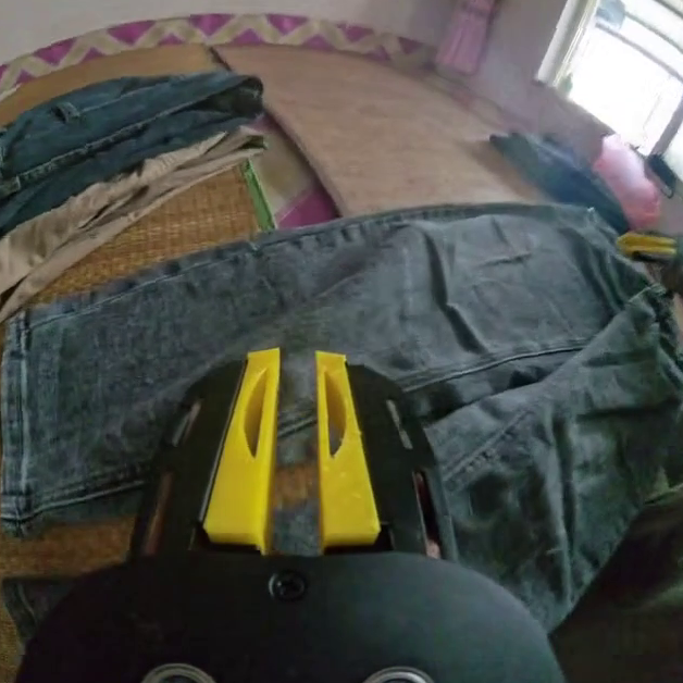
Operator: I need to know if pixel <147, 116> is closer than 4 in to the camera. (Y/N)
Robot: N
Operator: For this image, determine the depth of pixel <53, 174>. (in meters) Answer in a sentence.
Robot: Looking through the camera, pixel <53, 174> is about 0.180 m away.
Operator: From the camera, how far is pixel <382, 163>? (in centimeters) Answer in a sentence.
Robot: Pixel <382, 163> is at a depth of 44.9 cm.
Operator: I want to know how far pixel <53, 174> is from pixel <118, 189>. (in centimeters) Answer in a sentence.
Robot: A string stretched from pixel <53, 174> to pixel <118, 189> would measure 7.0 cm.
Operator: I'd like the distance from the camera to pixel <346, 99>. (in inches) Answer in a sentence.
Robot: The distance between the lens and pixel <346, 99> is 25.4 in.
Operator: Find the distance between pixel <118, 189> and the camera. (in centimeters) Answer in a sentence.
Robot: In camera coordinates, pixel <118, 189> has a depth of 22.7 cm.
